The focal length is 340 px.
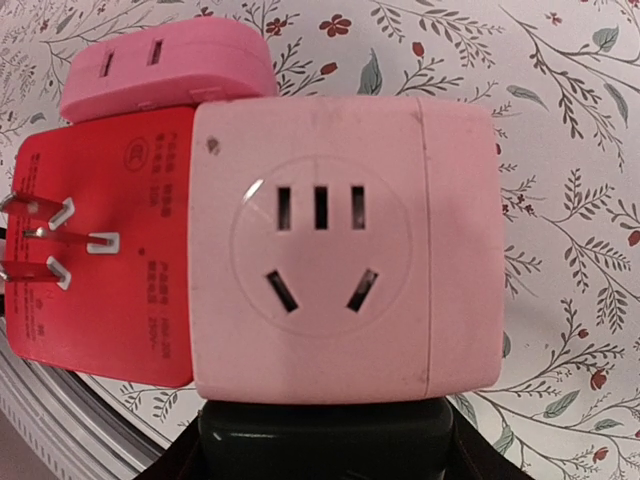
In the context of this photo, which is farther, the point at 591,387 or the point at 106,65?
the point at 591,387

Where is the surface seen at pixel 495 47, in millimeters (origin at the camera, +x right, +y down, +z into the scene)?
(94, -103, 148)

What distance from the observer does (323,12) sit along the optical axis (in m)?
0.168

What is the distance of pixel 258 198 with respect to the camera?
0.058 m

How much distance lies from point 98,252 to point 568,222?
189mm

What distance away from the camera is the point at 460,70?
6.01 inches

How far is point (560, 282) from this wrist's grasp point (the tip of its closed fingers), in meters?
0.131

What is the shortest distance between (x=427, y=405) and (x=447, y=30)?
0.180 metres

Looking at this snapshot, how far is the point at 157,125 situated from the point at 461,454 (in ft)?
0.323

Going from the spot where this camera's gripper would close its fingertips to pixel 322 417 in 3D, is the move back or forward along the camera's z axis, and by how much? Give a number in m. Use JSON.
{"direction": "back", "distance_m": 0.031}

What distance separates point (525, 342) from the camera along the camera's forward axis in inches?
5.68

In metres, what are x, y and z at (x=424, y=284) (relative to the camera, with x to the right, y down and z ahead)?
(0.018, 0.008, 0.057)

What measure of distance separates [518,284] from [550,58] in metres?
0.126

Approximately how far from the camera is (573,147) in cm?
14.0

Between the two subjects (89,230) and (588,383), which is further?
(588,383)

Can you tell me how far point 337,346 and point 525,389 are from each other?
0.147 meters

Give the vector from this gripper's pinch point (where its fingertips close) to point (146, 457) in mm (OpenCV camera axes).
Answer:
(-129, 107, 98)

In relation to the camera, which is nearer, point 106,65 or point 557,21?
point 106,65

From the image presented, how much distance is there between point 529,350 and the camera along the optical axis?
0.144 m

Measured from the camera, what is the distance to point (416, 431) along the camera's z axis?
59mm

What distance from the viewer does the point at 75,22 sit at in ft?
0.713

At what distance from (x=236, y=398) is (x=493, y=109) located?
0.168 m

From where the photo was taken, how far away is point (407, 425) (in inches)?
2.36

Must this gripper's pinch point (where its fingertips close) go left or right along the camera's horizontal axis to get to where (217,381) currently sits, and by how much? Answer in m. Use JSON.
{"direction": "left", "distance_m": 0.020}

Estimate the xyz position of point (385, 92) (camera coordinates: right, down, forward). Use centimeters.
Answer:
(3.2, -7.4, 16.1)
